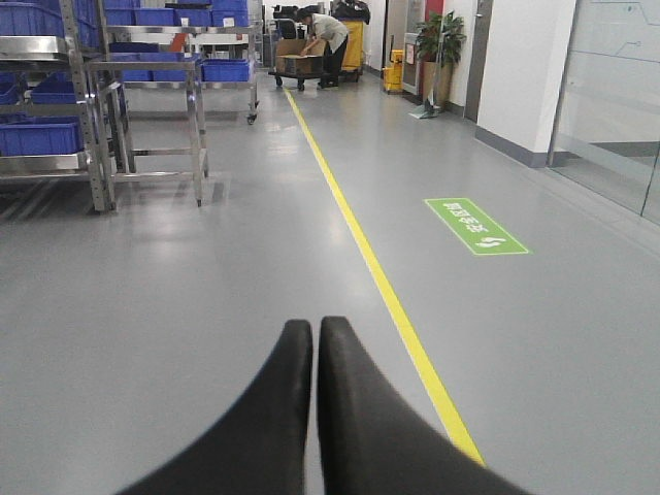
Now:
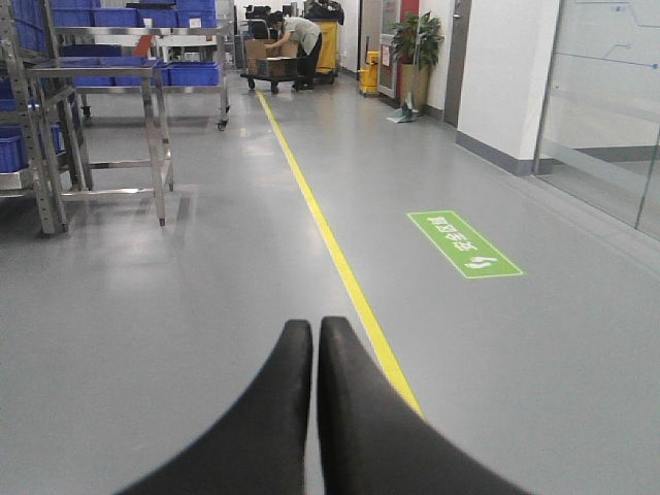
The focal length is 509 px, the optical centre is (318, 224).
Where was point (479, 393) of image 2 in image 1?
[480, 347]
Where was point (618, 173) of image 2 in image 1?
[627, 165]
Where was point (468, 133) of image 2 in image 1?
[487, 128]
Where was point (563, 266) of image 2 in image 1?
[568, 248]
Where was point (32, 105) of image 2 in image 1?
[88, 95]
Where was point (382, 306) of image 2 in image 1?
[397, 277]
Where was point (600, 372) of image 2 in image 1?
[592, 335]
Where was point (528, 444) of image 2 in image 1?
[521, 387]
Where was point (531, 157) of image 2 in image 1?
[546, 150]
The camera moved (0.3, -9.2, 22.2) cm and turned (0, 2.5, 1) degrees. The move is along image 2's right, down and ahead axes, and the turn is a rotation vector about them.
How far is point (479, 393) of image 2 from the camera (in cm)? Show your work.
Match in image 1: (480, 347)
Lens distortion: small
Corrected for the turn = (480, 347) rotated by (0, -2.5, -1) degrees = (458, 343)
Parallax in y = 343 - 393 = -50 px
Pixels from centre = 343 - 224 = 119 px
Depth = (focal length * move down - pixels from centre * move ahead) / parallax = (509 * (-9.2) - 119 * 22.2) / (-50) = (-4682.8 - 2641.8) / (-50) = -7324.6 / (-50) = 146.5 cm
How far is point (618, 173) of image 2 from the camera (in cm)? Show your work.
Match in image 1: (627, 165)
Lens distortion: small
Corrected for the turn = (627, 165) rotated by (0, -2.5, -1) degrees = (596, 161)
Parallax in x = 596 - 618 = -22 px
Pixels from centre = 596 - 318 = 278 px
Depth = (focal length * move right - pixels from centre * move ahead) / parallax = (509 * 0.3 - 278 * 22.2) / (-22) = (152.7 - 6171.6) / (-22) = -6018.9 / (-22) = 273.6 cm
